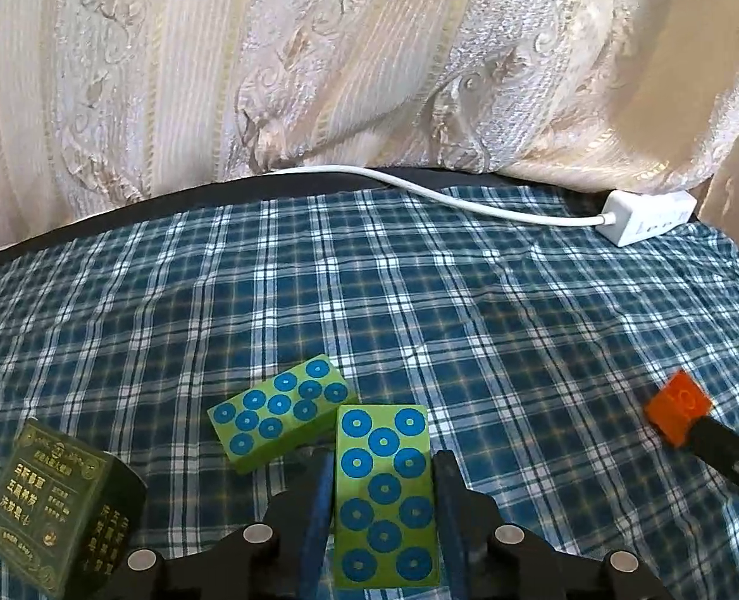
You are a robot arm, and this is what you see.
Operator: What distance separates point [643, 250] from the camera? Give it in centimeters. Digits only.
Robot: 30.0
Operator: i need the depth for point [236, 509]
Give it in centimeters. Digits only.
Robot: 13.2
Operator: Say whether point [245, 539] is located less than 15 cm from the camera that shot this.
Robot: Yes.
